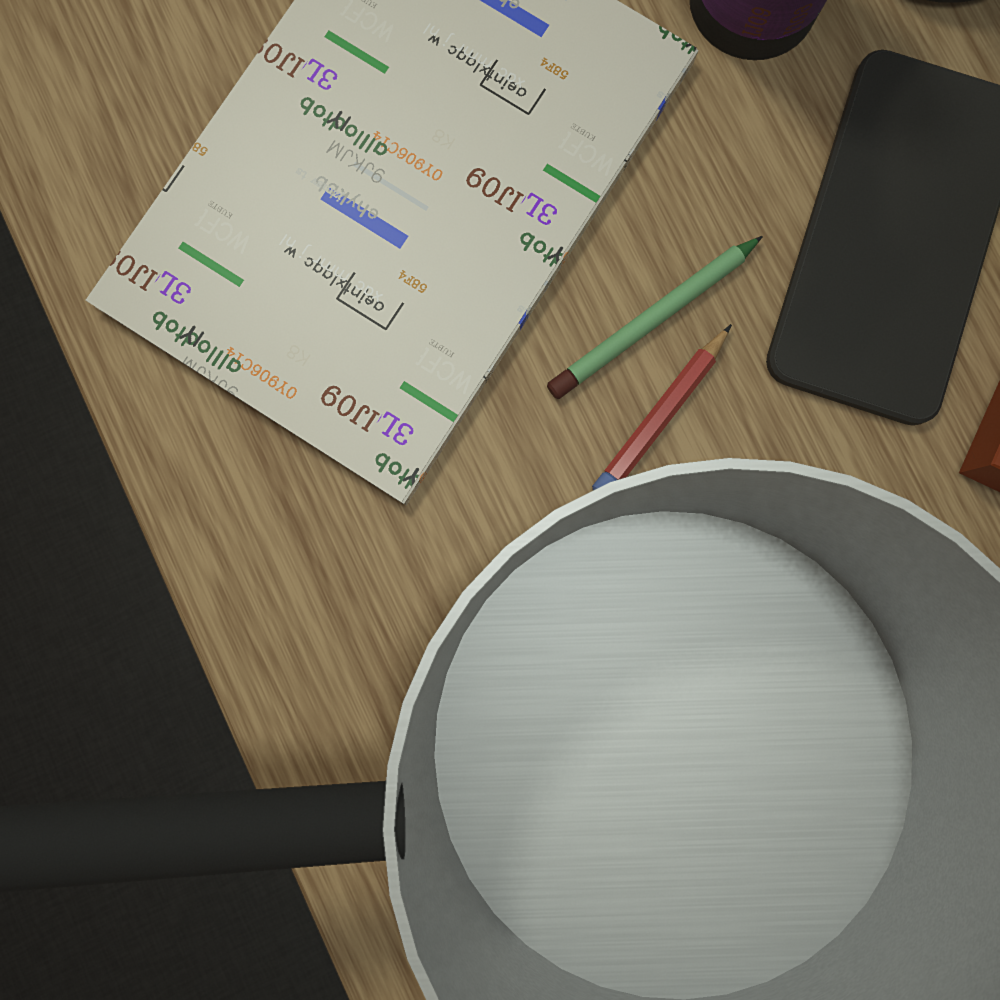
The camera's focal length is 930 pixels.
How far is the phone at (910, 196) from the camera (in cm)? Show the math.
Physical span ~ 14.9 cm
Edge pixels: (846, 404), (950, 70)
Apparent span = sqrt((950 - 846)**2 + (404 - 70)**2) = 350 px
Distance = focal length * physical span / apparent span = 930 * 14.9 / 350 = 39.6 cm
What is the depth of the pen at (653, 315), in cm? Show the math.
Physical span ~ 11.0 cm
Edge pixels: (550, 392), (762, 236)
Apparent span = sqrt((762 - 550)**2 + (392 - 236)**2) = 263 px
Distance = focal length * physical span / apparent span = 930 * 11.0 / 263 = 38.9 cm
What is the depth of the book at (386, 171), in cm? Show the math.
Physical span ~ 15.5 cm
Edge pixels: (241, 77), (552, 279)
Apparent span = sqrt((552 - 241)**2 + (279 - 77)**2) = 371 px
Distance = focal length * physical span / apparent span = 930 * 15.5 / 371 = 38.9 cm
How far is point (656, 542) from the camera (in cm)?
37.2
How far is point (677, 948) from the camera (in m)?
0.357
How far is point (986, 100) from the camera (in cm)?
38.5
